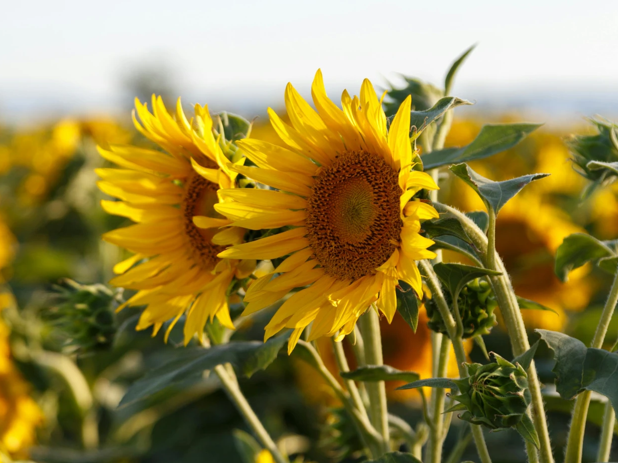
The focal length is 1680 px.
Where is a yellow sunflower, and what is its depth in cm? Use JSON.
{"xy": [332, 212], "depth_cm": 99.4}
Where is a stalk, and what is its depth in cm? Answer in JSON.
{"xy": [585, 398], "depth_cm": 99.4}
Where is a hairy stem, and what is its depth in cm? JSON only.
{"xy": [263, 435], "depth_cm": 112.8}
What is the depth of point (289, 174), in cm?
100.0
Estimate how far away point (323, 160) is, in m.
1.001
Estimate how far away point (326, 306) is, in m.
0.978
